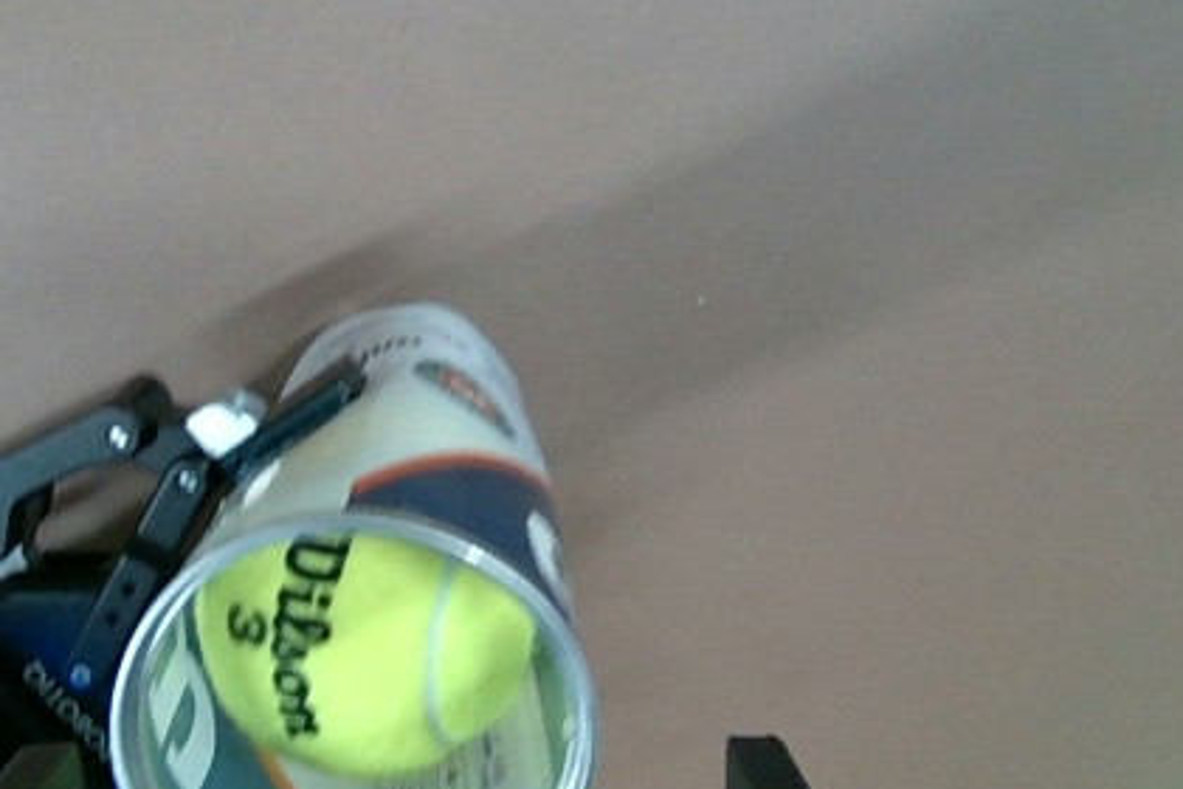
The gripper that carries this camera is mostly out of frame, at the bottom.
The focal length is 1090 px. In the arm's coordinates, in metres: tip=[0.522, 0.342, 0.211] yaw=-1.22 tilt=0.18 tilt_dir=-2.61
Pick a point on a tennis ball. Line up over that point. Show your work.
Tennis ball: pixel (364, 652)
Where the gripper would land: (411, 633)
Error right in the image ≈ -0.008 m
Error up in the image ≈ -0.005 m
Image right, in the arm's axes = (cos(yaw), sin(yaw)) = (cos(-1.22), sin(-1.22)) = (0.344, -0.939)
Image up, in the arm's axes = (-sin(yaw), cos(yaw)) = (0.939, 0.344)
Move = error right × image right + error up × image up = -0.008 × (0.344, -0.939) + (-0.005) × (0.939, 0.344) = (-0.007, 0.006) m
Target = tip + move = (0.522, 0.342) + (-0.007, 0.006) = (0.515, 0.348) m
Distance to move = √((-0.007)² + 0.006²) = 0.009 m
Lined up already (within 0.02 m)? 0.009 < 0.02, so yes
